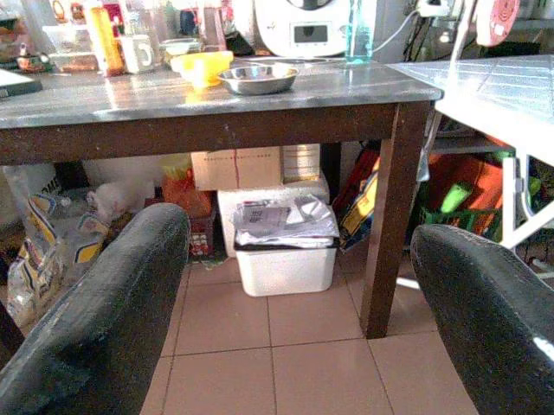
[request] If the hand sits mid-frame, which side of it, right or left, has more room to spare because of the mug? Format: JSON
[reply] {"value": "right"}
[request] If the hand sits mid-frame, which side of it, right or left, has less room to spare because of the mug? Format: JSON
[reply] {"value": "left"}
